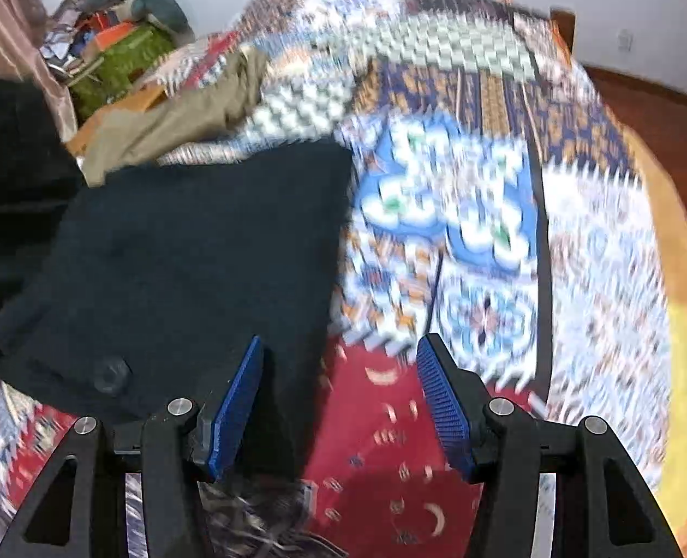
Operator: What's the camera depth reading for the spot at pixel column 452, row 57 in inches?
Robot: About 12.8 inches.
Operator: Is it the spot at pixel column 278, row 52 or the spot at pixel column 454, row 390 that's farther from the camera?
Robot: The spot at pixel column 278, row 52.
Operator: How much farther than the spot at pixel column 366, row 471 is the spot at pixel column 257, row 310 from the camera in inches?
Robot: About 1.5 inches.
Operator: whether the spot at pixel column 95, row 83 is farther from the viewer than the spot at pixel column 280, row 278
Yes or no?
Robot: Yes.
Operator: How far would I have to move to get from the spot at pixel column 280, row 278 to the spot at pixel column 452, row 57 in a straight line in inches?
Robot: About 13.7 inches.
